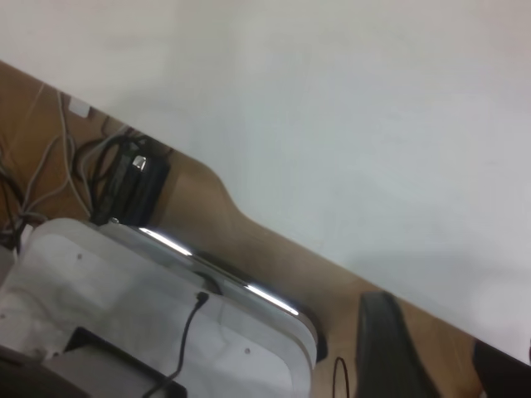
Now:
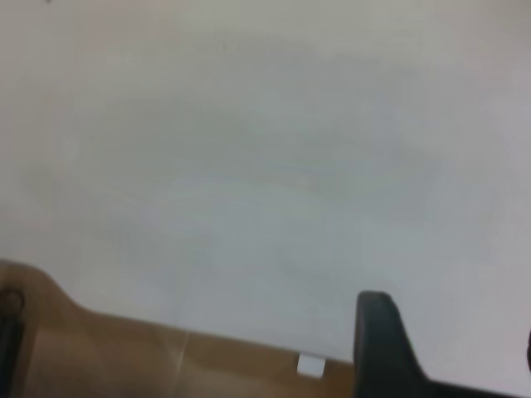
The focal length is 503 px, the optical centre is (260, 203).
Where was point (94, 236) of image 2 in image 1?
[260, 156]
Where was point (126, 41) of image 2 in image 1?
out of view
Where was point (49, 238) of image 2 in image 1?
[221, 148]
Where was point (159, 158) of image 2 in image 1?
[335, 92]
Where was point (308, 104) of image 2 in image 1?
[511, 63]
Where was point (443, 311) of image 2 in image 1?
out of view
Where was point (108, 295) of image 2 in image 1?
[262, 213]
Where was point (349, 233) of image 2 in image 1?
[513, 216]
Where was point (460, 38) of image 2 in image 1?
out of view
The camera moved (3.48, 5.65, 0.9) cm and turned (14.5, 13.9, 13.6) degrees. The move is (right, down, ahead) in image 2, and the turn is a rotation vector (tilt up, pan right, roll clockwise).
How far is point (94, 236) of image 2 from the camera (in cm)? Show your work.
In image 1: (260, 156)
Lens distortion: small
Without the rotation = (260, 156) rotated by (-14.5, -13.9, -13.6) degrees = (139, 301)
Parallax in y = 301 − 236 = 65 px
Pixels from centre = 301 − 203 = 98 px
Depth = (focal length × move down − pixels from centre × move ahead) ÷ parallax = (503 × 5.65 − 98 × 0.9) ÷ 65 = (2841.95 − 88.2) ÷ 65 = 2753.75 ÷ 65 = 42.4 cm
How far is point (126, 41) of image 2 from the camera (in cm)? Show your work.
In image 1: out of view, so can't triangulate
Depth ≈ 47.5 cm
